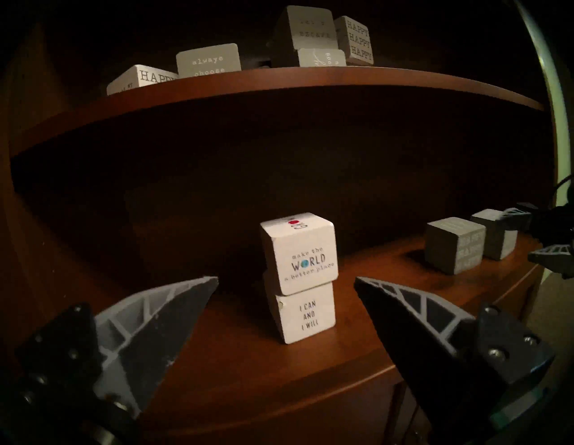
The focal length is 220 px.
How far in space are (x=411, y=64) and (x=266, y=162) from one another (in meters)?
0.435

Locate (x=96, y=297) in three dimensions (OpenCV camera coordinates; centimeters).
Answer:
(-25.9, 10.4, 25.5)

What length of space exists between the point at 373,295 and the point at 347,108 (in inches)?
10.99

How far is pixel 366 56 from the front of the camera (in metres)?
0.347

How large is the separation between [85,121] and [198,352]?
0.296 m

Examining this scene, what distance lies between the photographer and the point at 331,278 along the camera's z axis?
0.271m

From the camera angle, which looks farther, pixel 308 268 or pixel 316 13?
pixel 316 13

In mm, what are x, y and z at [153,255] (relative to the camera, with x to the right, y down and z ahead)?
(-278, 73, 438)

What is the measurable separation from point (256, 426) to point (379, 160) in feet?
1.830

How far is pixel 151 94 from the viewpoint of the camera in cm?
14.6

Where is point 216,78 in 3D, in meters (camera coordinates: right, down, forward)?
(-0.053, -0.110, 0.156)

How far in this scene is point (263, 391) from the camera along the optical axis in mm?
216

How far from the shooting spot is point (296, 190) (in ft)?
1.591

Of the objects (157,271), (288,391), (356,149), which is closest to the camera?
(288,391)

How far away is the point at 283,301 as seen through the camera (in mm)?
258

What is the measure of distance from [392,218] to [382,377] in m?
0.409

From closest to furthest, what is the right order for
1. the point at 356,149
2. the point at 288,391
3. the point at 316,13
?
the point at 288,391 → the point at 316,13 → the point at 356,149

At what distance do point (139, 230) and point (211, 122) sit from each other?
11.91 inches

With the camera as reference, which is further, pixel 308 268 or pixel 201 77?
pixel 308 268

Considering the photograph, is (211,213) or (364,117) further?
(211,213)

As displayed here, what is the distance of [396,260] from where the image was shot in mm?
434

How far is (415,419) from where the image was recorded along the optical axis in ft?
1.090

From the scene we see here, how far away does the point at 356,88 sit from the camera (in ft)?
0.635
